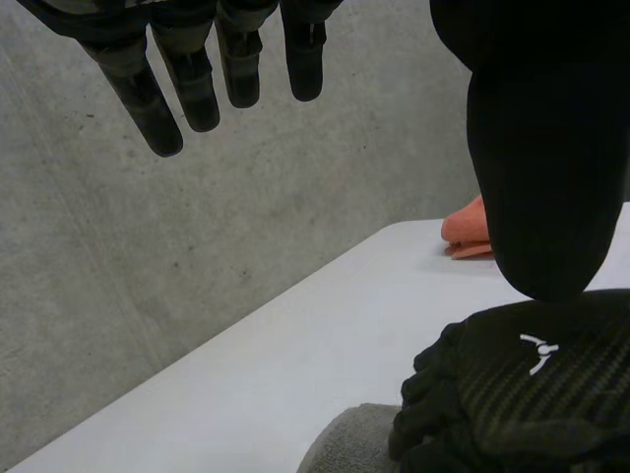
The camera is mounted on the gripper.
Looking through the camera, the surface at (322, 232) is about 88.6 cm away.
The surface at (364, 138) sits 97.3 cm from the camera.
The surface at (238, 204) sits 75.9 cm from the camera.
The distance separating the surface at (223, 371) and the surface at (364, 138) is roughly 65.5 cm.
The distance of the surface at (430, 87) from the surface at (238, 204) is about 73.3 cm.
